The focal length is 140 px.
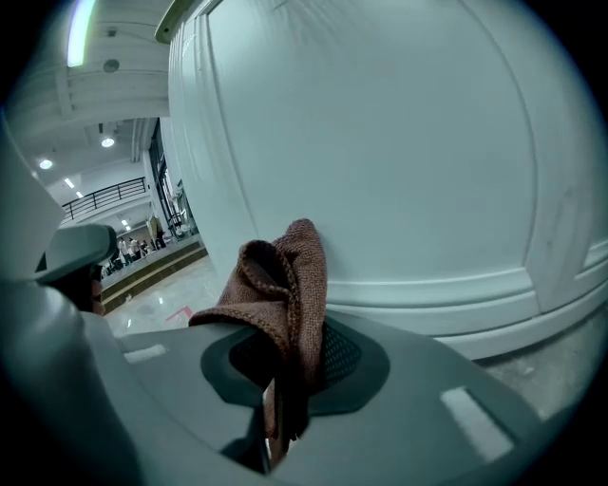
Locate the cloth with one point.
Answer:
[284, 285]

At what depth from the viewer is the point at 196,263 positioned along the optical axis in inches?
57.52

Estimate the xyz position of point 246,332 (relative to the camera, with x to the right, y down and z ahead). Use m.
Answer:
(-0.030, 0.051, 0.067)

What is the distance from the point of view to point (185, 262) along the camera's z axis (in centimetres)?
149.8

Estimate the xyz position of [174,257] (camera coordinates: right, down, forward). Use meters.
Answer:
(-1.741, 0.263, 1.560)

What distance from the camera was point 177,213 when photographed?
2.692 m

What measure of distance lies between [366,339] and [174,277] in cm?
180.5

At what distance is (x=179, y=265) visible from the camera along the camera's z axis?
143.2 cm

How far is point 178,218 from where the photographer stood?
2738 mm

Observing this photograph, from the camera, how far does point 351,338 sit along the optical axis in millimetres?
67

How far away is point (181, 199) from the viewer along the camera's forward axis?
2330mm

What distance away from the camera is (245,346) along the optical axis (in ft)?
0.205
